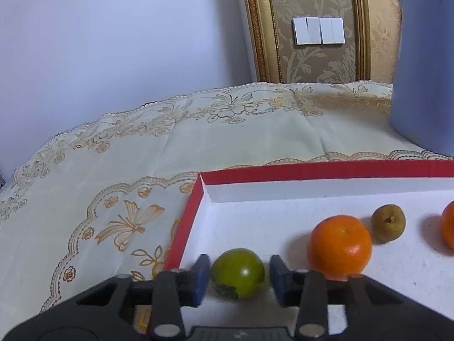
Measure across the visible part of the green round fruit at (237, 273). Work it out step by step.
Actual size ≈ 3.0 cm
Endpoints: (235, 248), (240, 298)
Size in pixels = √((240 − 235)² + (298 − 248)²) = 50 px
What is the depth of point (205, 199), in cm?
22.3
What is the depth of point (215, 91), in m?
0.494
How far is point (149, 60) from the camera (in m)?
0.681
